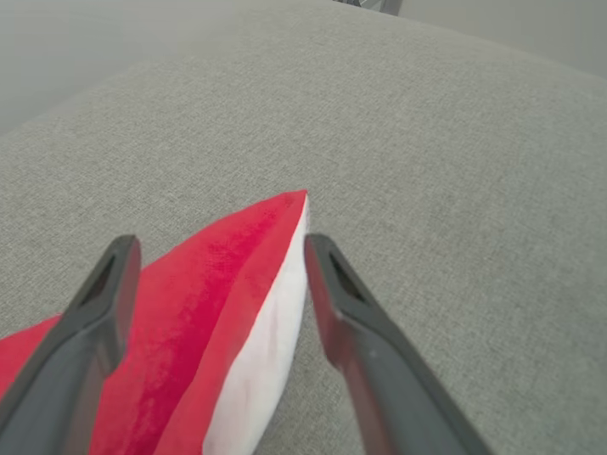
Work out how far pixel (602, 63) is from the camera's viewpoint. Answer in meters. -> about 0.846 meters
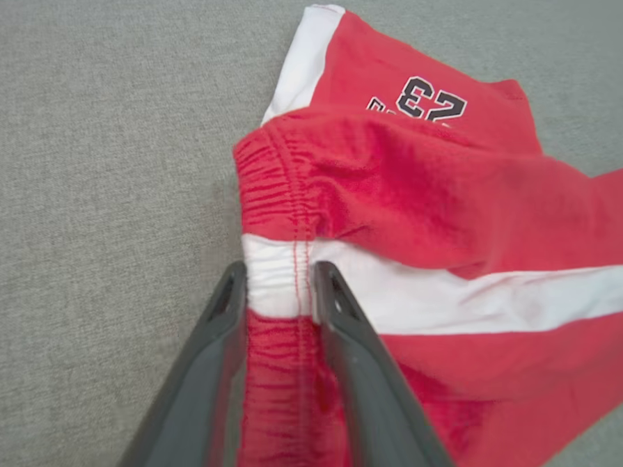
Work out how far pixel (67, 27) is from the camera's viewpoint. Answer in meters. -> about 0.180 meters
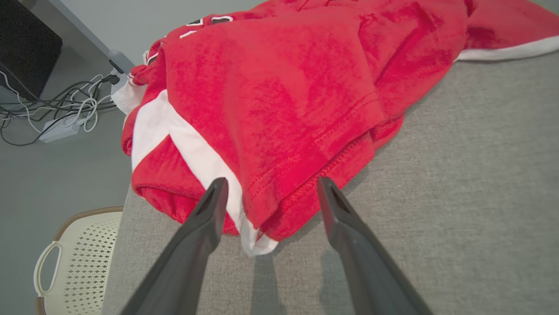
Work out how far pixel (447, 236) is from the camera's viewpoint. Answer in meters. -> about 0.129 meters
